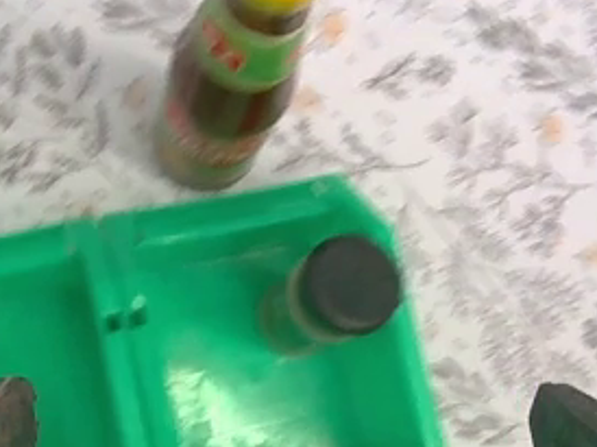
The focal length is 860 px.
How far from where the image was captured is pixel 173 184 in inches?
17.28

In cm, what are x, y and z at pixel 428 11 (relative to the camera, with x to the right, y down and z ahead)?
(7.4, -11.9, 49.8)

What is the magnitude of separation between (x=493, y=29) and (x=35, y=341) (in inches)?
12.16

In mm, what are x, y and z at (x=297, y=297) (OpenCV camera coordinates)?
(0, 30, 343)

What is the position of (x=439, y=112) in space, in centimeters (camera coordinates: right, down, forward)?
(7.8, -6.1, 48.4)

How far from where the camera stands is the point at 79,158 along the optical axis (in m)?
0.431

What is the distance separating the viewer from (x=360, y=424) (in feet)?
1.397

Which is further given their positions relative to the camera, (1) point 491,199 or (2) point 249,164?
(1) point 491,199

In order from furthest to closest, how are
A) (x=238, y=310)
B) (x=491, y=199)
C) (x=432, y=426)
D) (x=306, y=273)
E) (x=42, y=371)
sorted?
(x=491, y=199)
(x=238, y=310)
(x=42, y=371)
(x=432, y=426)
(x=306, y=273)

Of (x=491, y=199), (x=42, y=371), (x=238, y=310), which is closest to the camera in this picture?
(x=42, y=371)

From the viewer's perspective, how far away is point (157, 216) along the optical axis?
1.299 feet

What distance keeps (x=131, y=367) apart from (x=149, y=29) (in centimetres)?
19.9

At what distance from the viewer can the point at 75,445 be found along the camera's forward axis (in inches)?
15.47

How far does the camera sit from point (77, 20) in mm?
448

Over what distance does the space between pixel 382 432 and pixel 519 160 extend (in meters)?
0.182

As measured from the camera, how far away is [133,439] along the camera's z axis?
32.8 centimetres

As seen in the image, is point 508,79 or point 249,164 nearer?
point 249,164

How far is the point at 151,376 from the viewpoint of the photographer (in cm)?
33.6

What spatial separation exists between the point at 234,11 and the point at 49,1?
0.650 ft

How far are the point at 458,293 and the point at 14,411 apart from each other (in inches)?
13.78

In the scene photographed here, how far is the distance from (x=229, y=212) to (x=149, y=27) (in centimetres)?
12.1

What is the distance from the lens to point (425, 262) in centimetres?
46.1
